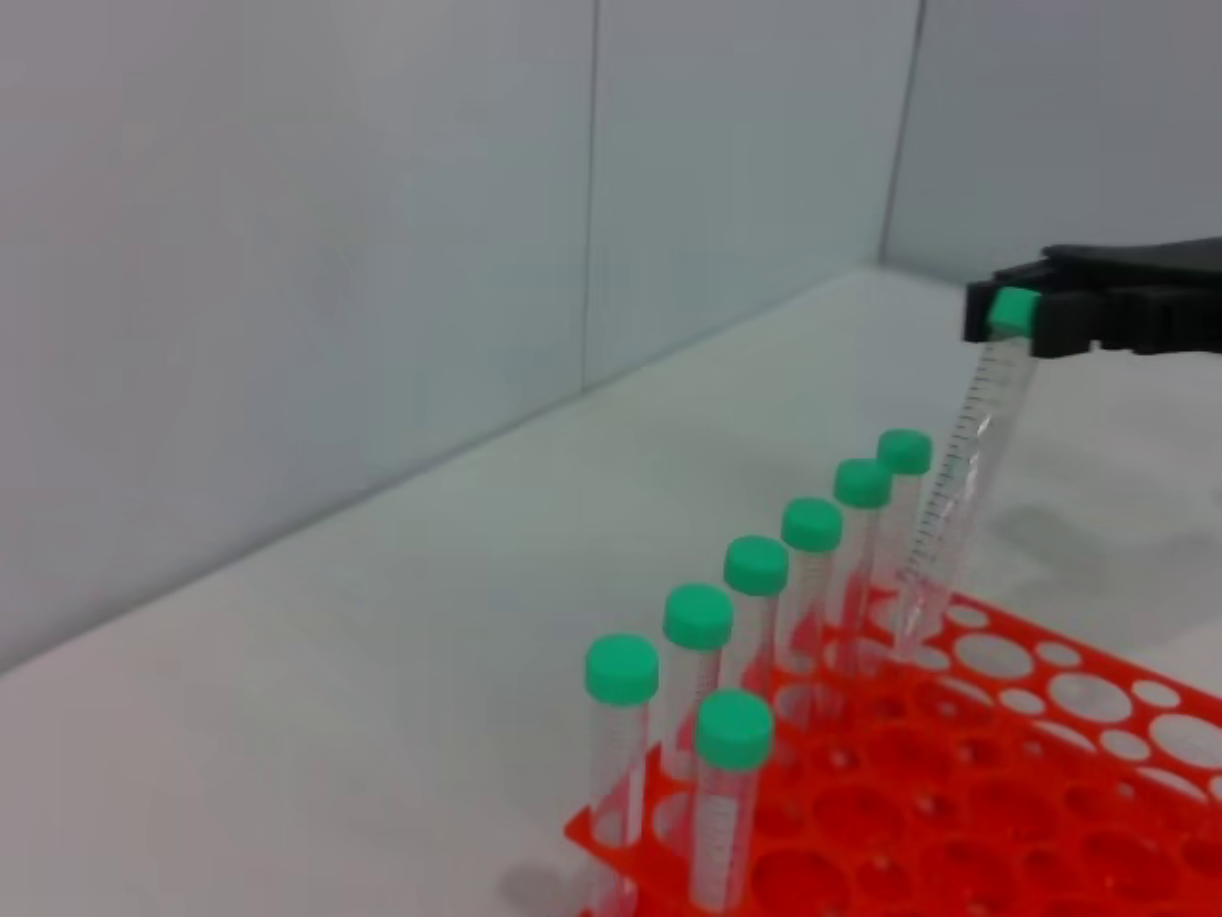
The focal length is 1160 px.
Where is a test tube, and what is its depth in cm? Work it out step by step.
Pixel: (732, 721)
Opposite edges: (695, 801), (756, 803)
Apparent size = sqrt((756 - 695)**2 + (803 - 801)**2) = 61 px
True size ~ 1.7 cm
Distance from the camera = focal length * true size / apparent size = 1160 * 1.7 / 61 = 32.3 cm
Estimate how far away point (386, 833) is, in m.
0.428
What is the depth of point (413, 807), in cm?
44.0
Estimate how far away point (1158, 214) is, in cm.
87.9
